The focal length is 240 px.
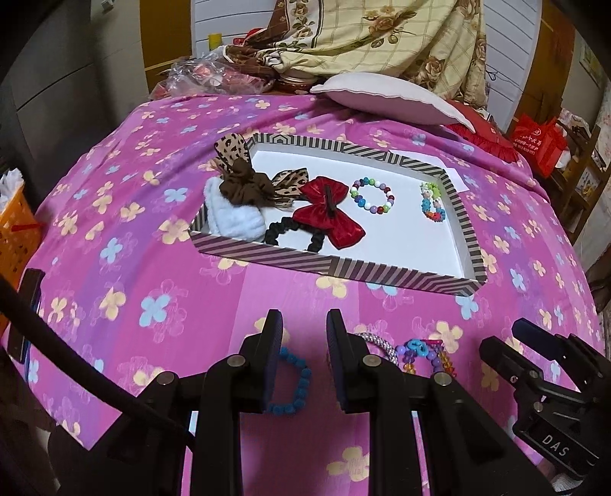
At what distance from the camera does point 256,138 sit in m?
0.35

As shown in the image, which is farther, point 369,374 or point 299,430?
point 299,430

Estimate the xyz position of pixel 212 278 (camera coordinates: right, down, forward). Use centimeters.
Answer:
(-9.7, 2.3, 23.0)

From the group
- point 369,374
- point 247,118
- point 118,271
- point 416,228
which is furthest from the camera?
point 247,118

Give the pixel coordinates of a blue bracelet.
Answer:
[294,382]

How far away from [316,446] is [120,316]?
23.2 cm

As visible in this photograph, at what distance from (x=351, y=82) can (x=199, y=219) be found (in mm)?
450

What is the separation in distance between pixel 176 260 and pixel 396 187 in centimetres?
32.6

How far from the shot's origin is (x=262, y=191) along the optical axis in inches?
10.13

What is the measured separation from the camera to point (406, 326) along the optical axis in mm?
213

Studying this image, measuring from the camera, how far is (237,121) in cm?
46.0

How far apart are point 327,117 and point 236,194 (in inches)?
14.59

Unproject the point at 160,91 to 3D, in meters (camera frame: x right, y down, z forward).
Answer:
(-0.593, -0.671, 0.639)

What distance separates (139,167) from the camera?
1.142 ft

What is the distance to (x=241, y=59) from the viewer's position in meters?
0.64

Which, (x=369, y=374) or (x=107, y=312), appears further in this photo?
(x=107, y=312)

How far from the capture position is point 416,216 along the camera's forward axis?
30.7 cm

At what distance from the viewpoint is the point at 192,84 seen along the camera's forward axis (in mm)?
597

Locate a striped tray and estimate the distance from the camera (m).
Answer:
(336, 267), 0.223 m

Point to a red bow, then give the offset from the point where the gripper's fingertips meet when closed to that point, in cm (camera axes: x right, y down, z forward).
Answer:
[330,212], offset (2.9, -8.5, 13.4)
